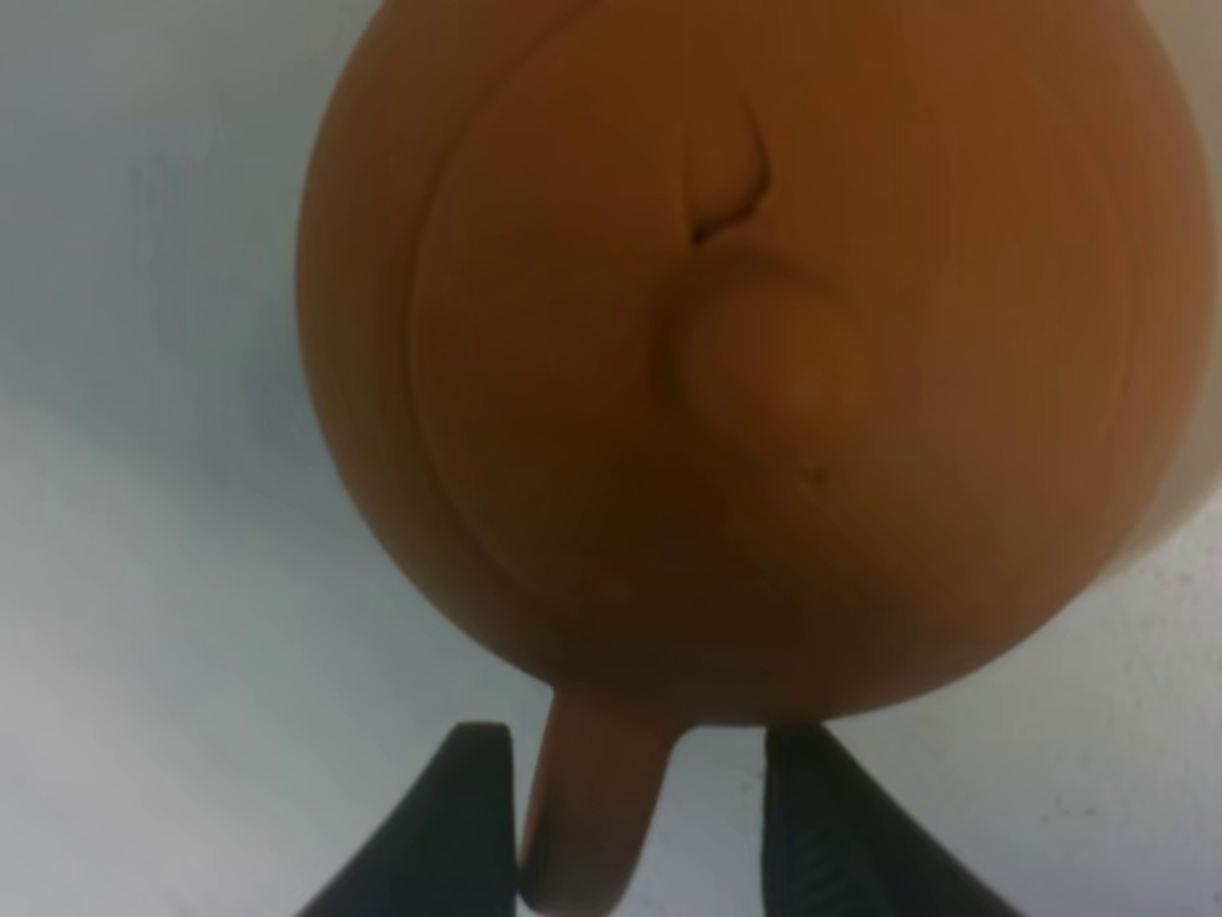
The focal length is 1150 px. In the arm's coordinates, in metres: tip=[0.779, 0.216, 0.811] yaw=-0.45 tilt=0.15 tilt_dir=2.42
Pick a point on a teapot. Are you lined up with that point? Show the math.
Teapot: pixel (764, 342)
Spot straight below the gripper: (697, 528)
Gap right in the picture ≈ 0.011 m
Gap up in the picture ≈ 0.050 m
Picture right, in the arm's axes = (cos(yaw), sin(yaw)) = (cos(-0.45), sin(-0.45)) = (0.900, -0.435)
Picture up, in the arm's axes = (-sin(yaw), cos(yaw)) = (0.435, 0.900)
Move = gap right · picture right + gap up · picture up = 0.011 · (0.900, -0.435) + 0.050 · (0.435, 0.900) = (0.032, 0.040) m
New position = tip + move = (0.779, 0.216) + (0.032, 0.040) = (0.811, 0.256) m
Distance to move = √(0.032² + 0.040²) = 0.051 m
Lined up (within 0.02 m)? 0.051 ≥ 0.02, so no
